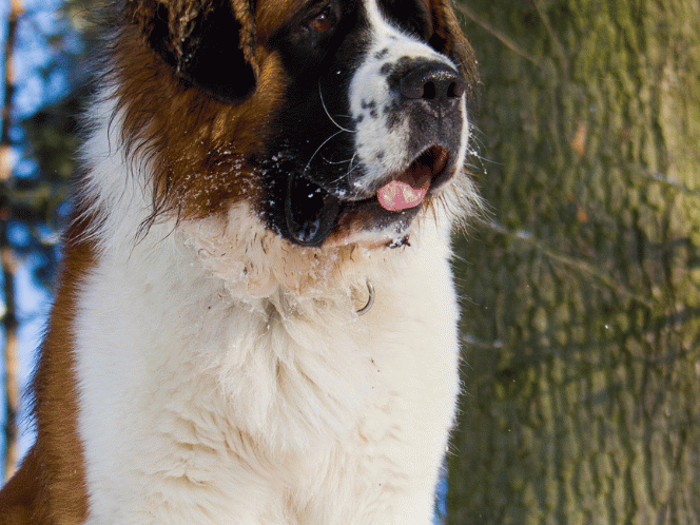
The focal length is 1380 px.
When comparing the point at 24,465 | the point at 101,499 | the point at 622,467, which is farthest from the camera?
the point at 622,467

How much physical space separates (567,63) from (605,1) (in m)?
0.27

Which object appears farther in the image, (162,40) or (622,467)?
(622,467)

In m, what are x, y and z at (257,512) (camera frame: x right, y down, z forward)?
(-0.19, 0.53, 2.88)

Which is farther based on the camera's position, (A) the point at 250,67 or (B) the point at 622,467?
(B) the point at 622,467

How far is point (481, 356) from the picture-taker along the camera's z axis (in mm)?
4628

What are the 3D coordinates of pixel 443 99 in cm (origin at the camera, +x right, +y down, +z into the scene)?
(19, -33, 281)

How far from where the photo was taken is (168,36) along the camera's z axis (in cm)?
296

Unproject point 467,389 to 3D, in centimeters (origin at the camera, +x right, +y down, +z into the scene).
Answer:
(39, 42, 460)

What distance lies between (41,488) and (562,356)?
78.6 inches

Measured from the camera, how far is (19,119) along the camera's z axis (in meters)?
14.8

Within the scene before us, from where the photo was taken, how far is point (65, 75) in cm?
1494

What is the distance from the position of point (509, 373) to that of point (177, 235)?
6.06 ft

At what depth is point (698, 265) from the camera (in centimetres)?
468

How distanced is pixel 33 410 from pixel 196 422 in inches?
26.7

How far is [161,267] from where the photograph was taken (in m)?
3.01

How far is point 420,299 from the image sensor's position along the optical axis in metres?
3.05

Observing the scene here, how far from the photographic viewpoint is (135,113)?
316 cm

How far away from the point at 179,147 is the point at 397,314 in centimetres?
61

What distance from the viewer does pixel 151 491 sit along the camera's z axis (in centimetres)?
279

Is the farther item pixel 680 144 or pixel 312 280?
pixel 680 144

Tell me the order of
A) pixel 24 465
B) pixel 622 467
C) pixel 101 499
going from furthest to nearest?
pixel 622 467 > pixel 24 465 > pixel 101 499

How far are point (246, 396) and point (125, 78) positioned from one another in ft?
2.81
